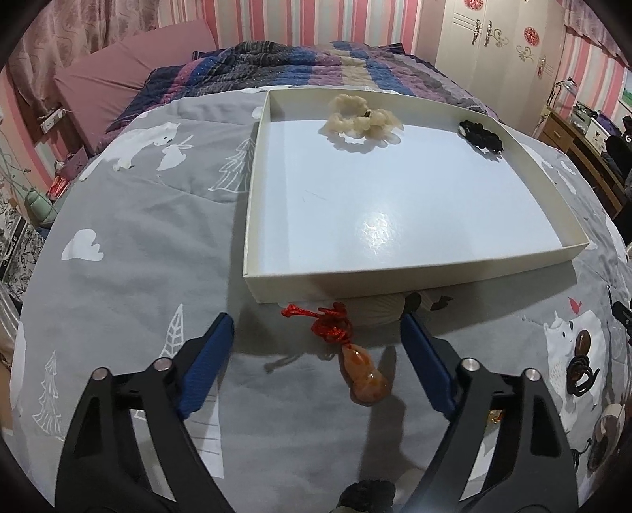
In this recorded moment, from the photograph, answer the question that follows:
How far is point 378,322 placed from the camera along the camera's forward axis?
130 mm

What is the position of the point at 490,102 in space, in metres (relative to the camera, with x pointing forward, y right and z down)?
(1.691, 1.843, -1.581)

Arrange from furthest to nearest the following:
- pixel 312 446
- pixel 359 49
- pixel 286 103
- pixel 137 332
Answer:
pixel 359 49 > pixel 286 103 > pixel 137 332 > pixel 312 446

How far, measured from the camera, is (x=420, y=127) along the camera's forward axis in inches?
10.27

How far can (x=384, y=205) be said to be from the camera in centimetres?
17.9

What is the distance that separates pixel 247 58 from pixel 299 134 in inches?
60.42

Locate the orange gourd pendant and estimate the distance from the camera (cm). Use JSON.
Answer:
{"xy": [365, 374], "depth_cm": 11.1}

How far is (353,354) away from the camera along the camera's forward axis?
116 mm

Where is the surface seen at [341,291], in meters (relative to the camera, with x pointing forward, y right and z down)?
(0.124, 0.013, 0.020)

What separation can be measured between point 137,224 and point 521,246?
0.339 metres

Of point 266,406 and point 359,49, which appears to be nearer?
point 266,406

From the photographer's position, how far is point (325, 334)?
118 millimetres

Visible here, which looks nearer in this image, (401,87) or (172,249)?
(172,249)

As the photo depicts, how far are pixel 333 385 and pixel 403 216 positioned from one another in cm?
12.8

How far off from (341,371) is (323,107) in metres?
0.268

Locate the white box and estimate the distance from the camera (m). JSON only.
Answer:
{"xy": [355, 282], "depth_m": 0.117}

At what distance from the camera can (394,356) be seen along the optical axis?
0.390 feet

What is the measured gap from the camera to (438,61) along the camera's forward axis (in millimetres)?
1494

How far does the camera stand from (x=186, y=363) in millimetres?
69
